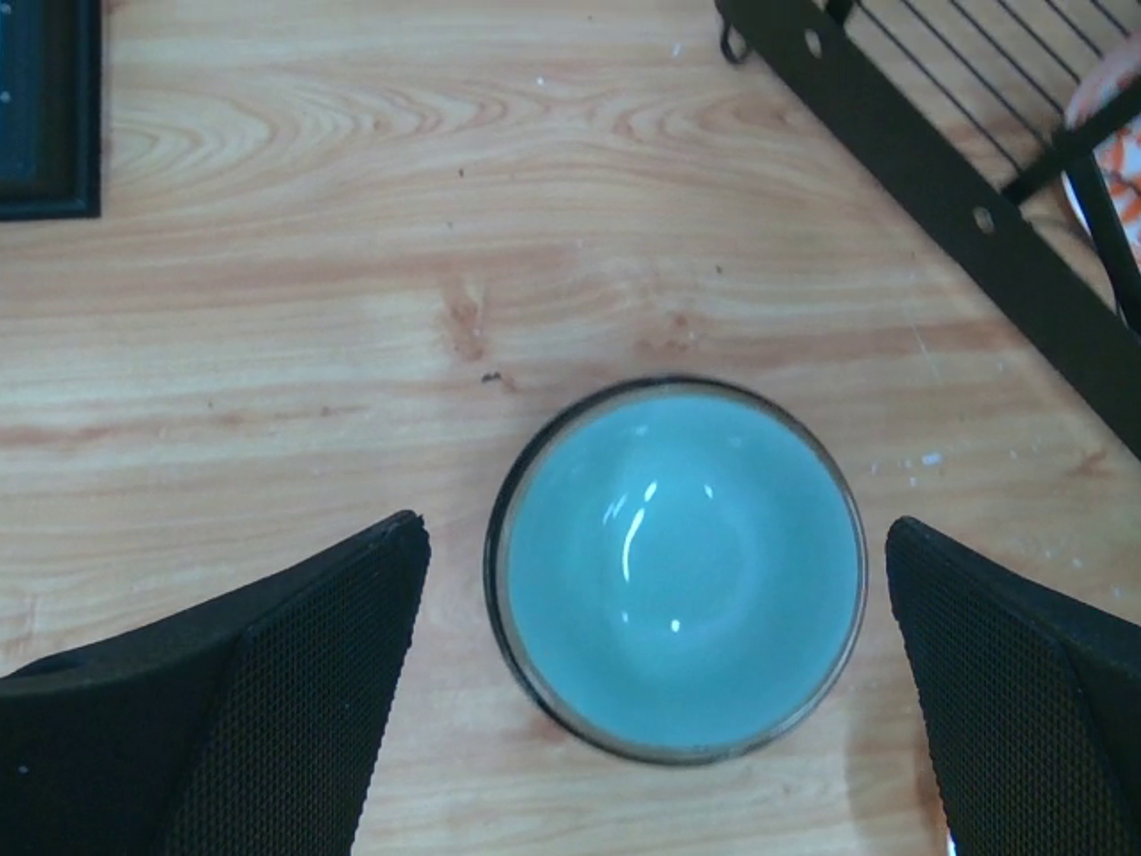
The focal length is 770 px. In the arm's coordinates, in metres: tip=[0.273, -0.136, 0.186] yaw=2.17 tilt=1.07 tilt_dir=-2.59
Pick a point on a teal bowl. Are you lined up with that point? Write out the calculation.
Teal bowl: at (678, 571)
Where the gripper would land if it went straight down: (622, 556)
Gap right in the picture ≈ 0.021 m
Gap up in the picture ≈ -0.005 m
Picture right, in the arm's axes = (cos(yaw), sin(yaw)) = (cos(2.17), sin(2.17)) = (-0.564, 0.826)
Picture up, in the arm's axes = (-sin(yaw), cos(yaw)) = (-0.826, -0.564)
Move = gap right × picture right + gap up × picture up = 0.021 × (-0.564, 0.826) + (-0.005) × (-0.826, -0.564) = (-0.008, 0.020) m
Target = tip + move = (0.273, -0.136) + (-0.008, 0.020) = (0.265, -0.116) m
Length of the move = √((-0.008)² + 0.020²) = 0.022 m
Lined up (within 0.02 m)? 0.022 ≥ 0.02, so no
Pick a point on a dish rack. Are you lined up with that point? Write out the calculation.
Dish rack: at (986, 61)
Where the gripper would land if it went straight down: (622, 556)
Gap right in the picture ≈ 0.169 m
Gap up in the picture ≈ 0.238 m
Picture right, in the arm's axes = (cos(yaw), sin(yaw)) = (cos(2.17), sin(2.17)) = (-0.564, 0.826)
Picture up, in the arm's axes = (-sin(yaw), cos(yaw)) = (-0.826, -0.564)
Move = gap right × picture right + gap up × picture up = 0.169 × (-0.564, 0.826) + 0.238 × (-0.826, -0.564) = (-0.292, 0.005) m
Target = tip + move = (0.273, -0.136) + (-0.292, 0.005) = (-0.019, -0.131) m
Length of the move = √((-0.292)² + 0.005²) = 0.292 m
Lined up (within 0.02 m)? 0.292 ≥ 0.02, so no
